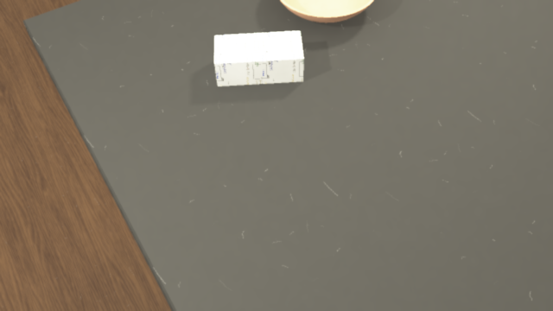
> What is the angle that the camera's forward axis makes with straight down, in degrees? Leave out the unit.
38
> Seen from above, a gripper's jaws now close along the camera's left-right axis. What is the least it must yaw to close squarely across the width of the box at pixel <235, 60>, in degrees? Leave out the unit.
88
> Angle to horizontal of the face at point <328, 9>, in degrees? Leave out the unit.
0
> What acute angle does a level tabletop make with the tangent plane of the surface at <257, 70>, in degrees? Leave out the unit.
90
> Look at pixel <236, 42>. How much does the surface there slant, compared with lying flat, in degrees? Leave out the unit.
0
